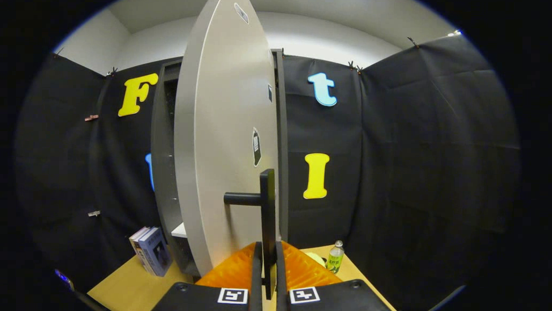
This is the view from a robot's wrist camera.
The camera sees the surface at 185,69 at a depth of 9.0 cm.
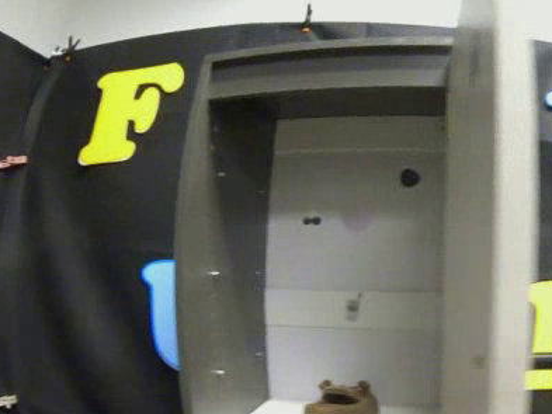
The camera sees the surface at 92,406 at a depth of 101.8 cm.
